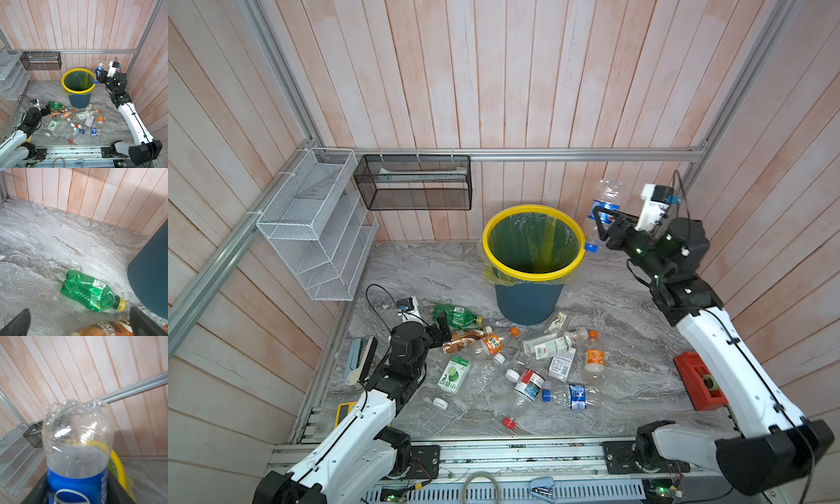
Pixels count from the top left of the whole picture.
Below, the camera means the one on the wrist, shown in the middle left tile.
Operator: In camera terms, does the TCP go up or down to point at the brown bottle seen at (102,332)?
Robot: down
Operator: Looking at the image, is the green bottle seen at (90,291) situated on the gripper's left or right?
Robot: right
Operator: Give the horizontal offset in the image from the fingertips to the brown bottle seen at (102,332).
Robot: right 0.041 meters
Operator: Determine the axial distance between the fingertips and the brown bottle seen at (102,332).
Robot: 0.039 meters
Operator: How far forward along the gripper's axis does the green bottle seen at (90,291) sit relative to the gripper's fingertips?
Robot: 0.113 meters
